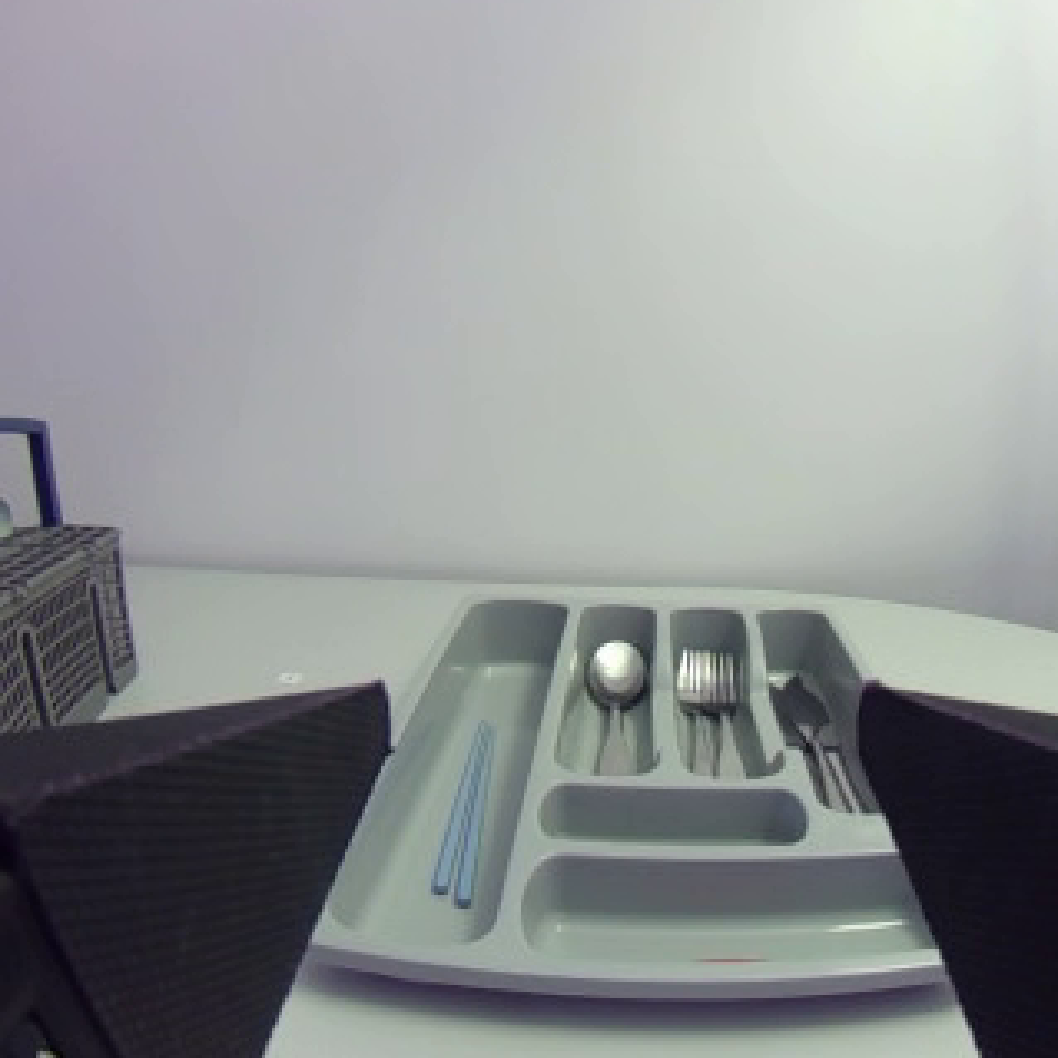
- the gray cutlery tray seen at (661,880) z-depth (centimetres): 30.2
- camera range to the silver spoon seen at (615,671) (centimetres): 53.5
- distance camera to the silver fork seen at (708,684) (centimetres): 53.2
